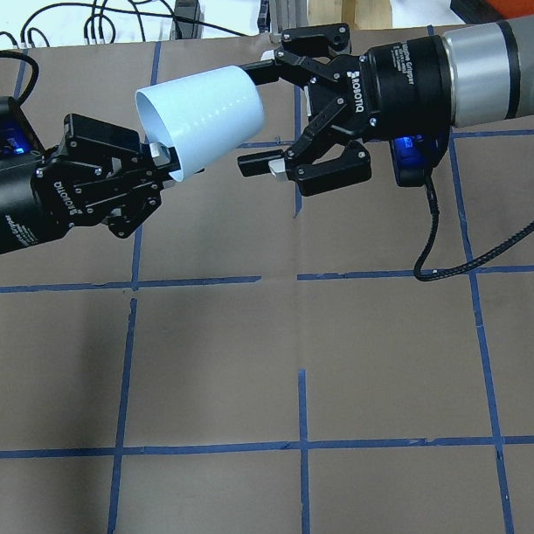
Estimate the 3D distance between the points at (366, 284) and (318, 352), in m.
0.123
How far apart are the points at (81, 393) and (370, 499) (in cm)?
40.7
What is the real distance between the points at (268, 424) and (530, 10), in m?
0.880
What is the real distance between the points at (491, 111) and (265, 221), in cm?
49.3
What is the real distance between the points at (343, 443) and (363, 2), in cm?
86.6
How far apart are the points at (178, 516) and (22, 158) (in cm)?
48.1
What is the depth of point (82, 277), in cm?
90.4
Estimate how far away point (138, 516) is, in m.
0.762
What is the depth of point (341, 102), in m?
0.478
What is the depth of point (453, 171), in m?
0.944
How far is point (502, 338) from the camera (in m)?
0.831
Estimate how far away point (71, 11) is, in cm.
123.9
